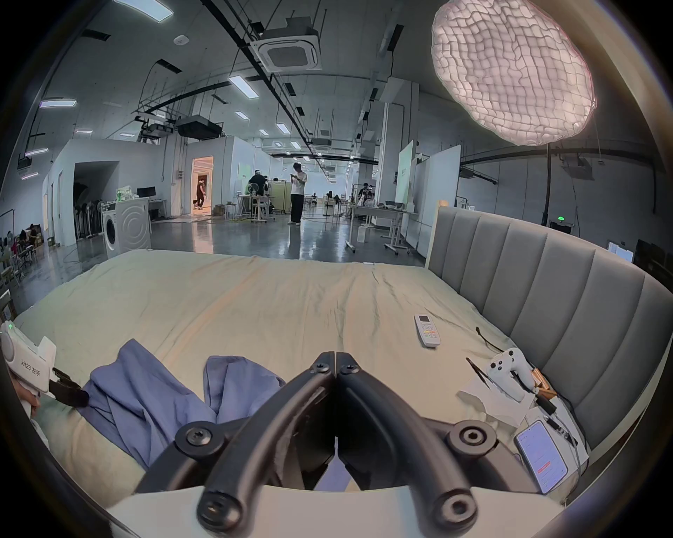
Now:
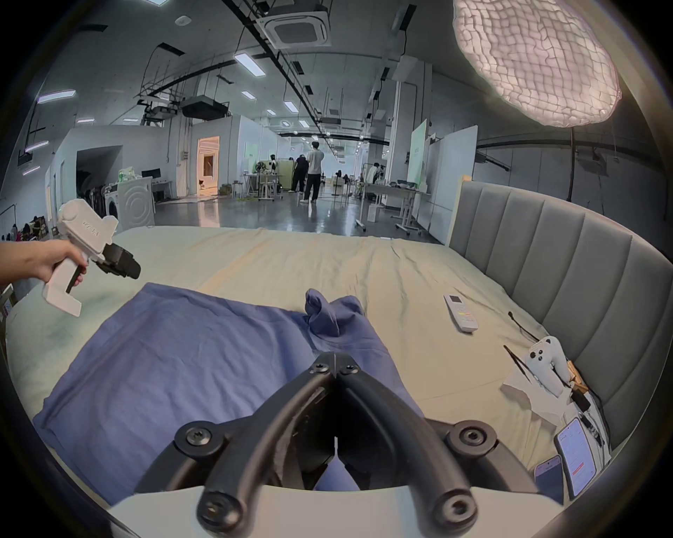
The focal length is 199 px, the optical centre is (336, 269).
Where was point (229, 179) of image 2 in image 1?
[223, 200]
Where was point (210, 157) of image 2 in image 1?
[204, 176]
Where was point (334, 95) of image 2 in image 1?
[325, 116]
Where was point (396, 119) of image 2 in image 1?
[384, 140]
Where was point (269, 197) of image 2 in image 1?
[261, 218]
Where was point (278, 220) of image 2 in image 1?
[270, 242]
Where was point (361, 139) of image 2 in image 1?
[351, 159]
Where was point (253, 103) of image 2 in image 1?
[247, 124]
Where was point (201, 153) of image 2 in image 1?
[195, 173]
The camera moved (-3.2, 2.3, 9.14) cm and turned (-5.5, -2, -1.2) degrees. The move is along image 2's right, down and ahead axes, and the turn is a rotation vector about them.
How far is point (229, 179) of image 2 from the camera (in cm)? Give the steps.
Same point in image 1: (223, 200)
Lens distortion: too large to triangulate
Depth by eye ≈ 569.4 cm
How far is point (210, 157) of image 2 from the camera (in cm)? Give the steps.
Same point in image 1: (204, 176)
Lens distortion: too large to triangulate
Depth by eye ≈ 545.7 cm
